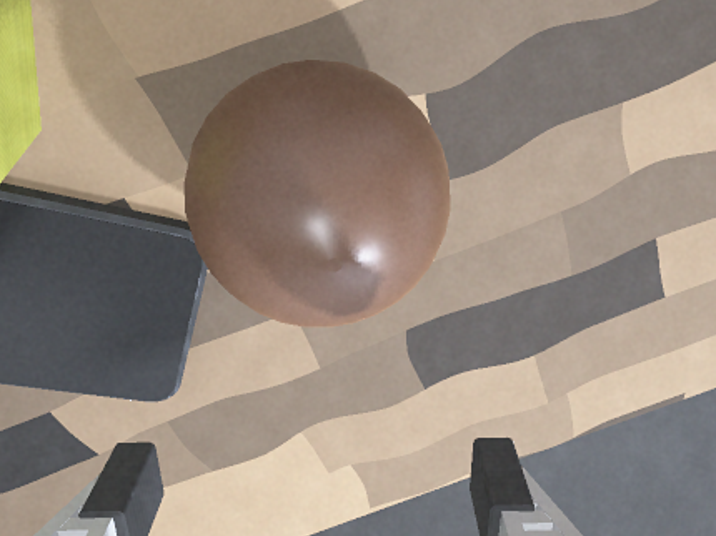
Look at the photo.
1. Judging by depth only, is the spot at pixel (x=463, y=102) nearer to the viewer than the spot at pixel (x=418, y=124)?
no
2. is the camera less than 2.3 in away from the ball at (x=317, y=193)
no
3. what's the real distance the spot at pixel (x=601, y=40) to the ball at (x=317, y=193)
4.4 in
4. Check whether the distance from the camera to the spot at pixel (x=180, y=436) exceeds 4.7 in.
yes
5. I want the one farther from the camera, the spot at pixel (x=570, y=451) or the spot at pixel (x=79, y=300).
the spot at pixel (x=570, y=451)
6. Tell me how far into the scene the spot at pixel (x=468, y=315) sits, measured from the camera.
9.2 in
7. What is the depth value of the spot at pixel (x=601, y=40)?
7.3 in
8. The spot at pixel (x=570, y=451) to the spot at pixel (x=180, y=436), how far?
6.8 in
